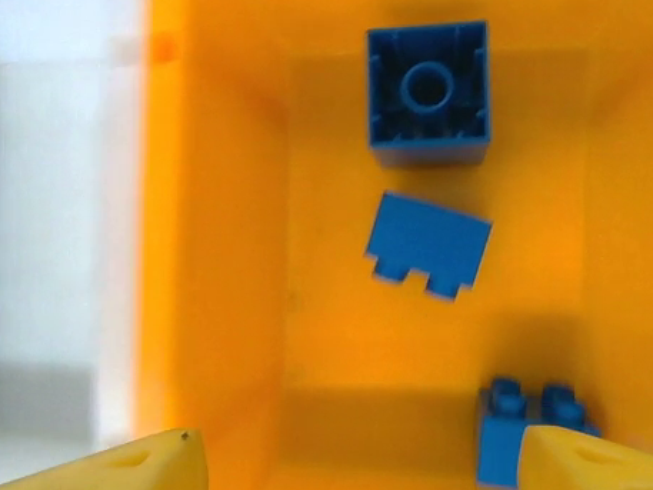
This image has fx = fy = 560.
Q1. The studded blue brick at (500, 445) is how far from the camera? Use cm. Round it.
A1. ~15 cm

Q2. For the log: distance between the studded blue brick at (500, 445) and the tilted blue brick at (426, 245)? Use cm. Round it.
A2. ~6 cm

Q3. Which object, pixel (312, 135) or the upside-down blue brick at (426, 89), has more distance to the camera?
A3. pixel (312, 135)

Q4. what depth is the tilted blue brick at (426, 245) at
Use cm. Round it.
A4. ~15 cm

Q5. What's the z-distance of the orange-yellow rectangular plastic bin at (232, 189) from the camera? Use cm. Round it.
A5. ~15 cm

